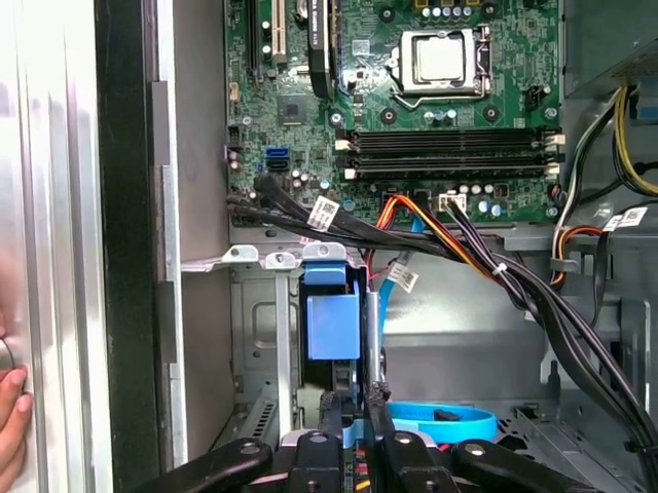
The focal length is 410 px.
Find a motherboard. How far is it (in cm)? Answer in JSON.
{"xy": [364, 102], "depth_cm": 30.1}
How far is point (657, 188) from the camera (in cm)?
26.1
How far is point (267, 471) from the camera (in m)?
0.102
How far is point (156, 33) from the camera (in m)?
0.153
